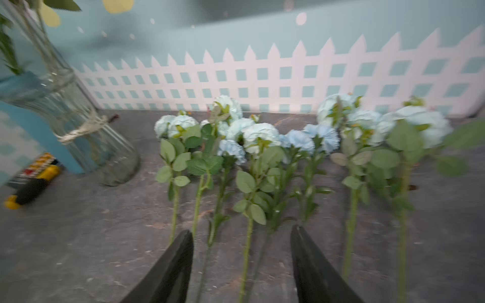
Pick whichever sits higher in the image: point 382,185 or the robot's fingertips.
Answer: point 382,185
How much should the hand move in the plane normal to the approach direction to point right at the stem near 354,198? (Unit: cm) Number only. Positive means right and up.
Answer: [17.6, -9.4]
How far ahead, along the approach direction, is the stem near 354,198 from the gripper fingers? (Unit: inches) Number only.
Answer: 5.4
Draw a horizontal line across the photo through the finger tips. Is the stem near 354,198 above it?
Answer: yes
